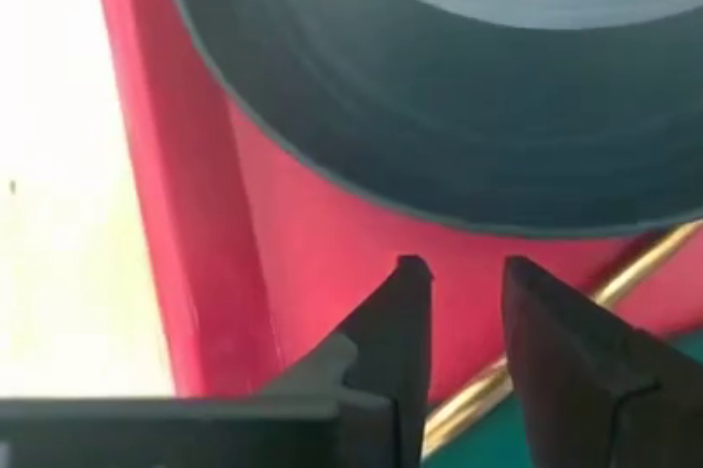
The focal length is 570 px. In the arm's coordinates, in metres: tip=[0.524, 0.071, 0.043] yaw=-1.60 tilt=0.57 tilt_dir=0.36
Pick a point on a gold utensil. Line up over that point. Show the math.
Gold utensil: at (482, 395)
Where the gripper would land: (492, 297)
Gap right in the image ≈ -0.002 m
Gap up in the image ≈ -0.025 m
Image right, in the arm's axes = (cos(yaw), sin(yaw)) = (cos(-1.60), sin(-1.60)) = (-0.029, -1.000)
Image up, in the arm's axes = (-sin(yaw), cos(yaw)) = (1.000, -0.029)
Move = gap right × image right + gap up × image up = -0.002 × (-0.029, -1.000) + (-0.025) × (1.000, -0.029) = (-0.025, 0.003) m
Target = tip + move = (0.524, 0.071) + (-0.025, 0.003) = (0.499, 0.074) m
Distance to move = √((-0.025)² + 0.003²) = 0.025 m
Already lined up (within 0.02 m)? 0.025 ≥ 0.02, so no
